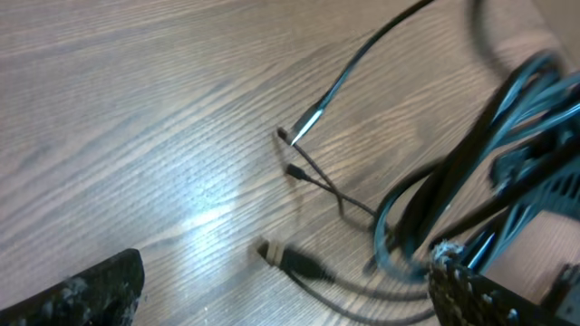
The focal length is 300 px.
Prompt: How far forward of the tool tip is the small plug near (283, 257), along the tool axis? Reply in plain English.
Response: Along the tool axis, the small plug near (283, 257) sits beyond the tool tip by 169 millimeters.

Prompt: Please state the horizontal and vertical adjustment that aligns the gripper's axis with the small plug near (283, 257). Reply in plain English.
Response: The alignment correction needed for the small plug near (283, 257) in the gripper's own frame is 8 millimeters to the left and 158 millimeters down.

